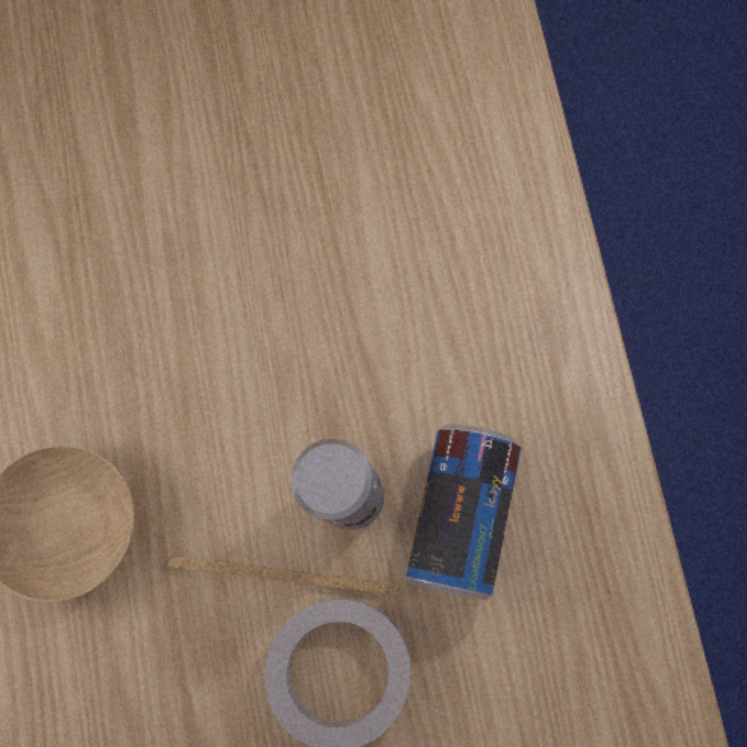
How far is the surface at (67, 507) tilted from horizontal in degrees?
0
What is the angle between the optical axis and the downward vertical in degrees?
14
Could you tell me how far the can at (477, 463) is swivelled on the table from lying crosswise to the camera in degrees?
77
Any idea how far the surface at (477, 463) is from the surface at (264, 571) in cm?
19.0
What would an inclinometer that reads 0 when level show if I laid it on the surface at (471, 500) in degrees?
5
